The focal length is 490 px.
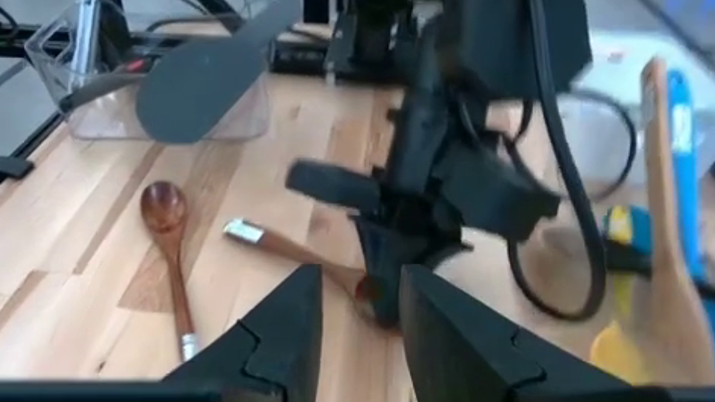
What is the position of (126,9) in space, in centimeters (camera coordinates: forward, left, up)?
(64.6, 31.5, 26.1)

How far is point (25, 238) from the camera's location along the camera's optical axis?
415 millimetres

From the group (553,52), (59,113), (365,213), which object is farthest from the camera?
(59,113)

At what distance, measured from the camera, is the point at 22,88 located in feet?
7.716

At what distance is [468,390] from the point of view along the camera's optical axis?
6.9cm

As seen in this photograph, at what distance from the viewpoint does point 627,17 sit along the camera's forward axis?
334.1 centimetres

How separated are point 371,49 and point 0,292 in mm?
494

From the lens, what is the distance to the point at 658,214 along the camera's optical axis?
0.362 metres

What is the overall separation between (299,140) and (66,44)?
1.299 ft

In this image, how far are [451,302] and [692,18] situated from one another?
4088 millimetres

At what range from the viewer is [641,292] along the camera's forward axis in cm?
36.9

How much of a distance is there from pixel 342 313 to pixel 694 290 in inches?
9.02

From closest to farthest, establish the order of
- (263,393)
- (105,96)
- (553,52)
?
(263,393) < (553,52) < (105,96)

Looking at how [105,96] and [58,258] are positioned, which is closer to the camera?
[58,258]

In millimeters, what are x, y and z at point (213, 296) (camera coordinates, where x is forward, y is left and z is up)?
(384, 115, -76)

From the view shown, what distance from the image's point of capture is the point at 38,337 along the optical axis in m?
0.343

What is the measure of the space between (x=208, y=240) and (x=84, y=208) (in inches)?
5.24

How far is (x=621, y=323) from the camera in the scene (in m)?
0.370

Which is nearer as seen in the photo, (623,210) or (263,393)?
(263,393)

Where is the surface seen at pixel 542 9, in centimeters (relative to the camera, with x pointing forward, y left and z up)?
(23.5, -8.5, 8.8)

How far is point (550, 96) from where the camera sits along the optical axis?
0.768 feet

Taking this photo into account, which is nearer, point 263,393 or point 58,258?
point 263,393

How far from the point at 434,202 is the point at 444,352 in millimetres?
237
